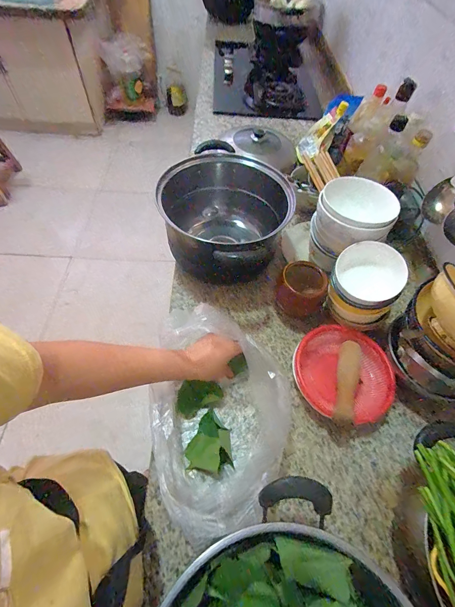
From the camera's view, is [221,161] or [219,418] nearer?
[219,418]

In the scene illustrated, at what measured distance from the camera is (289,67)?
4.298ft

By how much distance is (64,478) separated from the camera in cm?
37.8

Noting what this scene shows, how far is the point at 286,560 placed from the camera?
1.186ft

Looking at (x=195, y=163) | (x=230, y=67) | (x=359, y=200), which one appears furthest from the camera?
(x=230, y=67)

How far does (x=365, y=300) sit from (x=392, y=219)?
157mm

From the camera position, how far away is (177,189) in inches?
27.49

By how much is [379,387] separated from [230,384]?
272 millimetres

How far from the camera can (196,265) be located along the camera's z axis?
2.239ft

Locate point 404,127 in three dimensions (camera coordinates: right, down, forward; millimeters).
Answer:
(393, -391, 653)

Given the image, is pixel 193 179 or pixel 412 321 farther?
pixel 193 179

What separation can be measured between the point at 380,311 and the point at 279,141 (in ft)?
2.607

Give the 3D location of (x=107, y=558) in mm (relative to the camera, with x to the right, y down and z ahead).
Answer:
(-133, 283, 326)

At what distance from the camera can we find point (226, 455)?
1.535 ft

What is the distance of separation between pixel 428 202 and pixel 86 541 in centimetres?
83.3

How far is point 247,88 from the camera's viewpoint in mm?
1446

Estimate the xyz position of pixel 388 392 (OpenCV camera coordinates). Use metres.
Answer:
(0.286, 0.158, 0.521)

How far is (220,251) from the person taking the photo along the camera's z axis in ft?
2.235

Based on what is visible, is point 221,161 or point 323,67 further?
point 323,67

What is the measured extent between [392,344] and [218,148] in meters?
0.567

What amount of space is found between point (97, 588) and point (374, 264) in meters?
0.591

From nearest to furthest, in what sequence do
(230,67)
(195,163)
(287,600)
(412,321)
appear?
(287,600), (412,321), (195,163), (230,67)

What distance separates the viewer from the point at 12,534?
20.4 cm
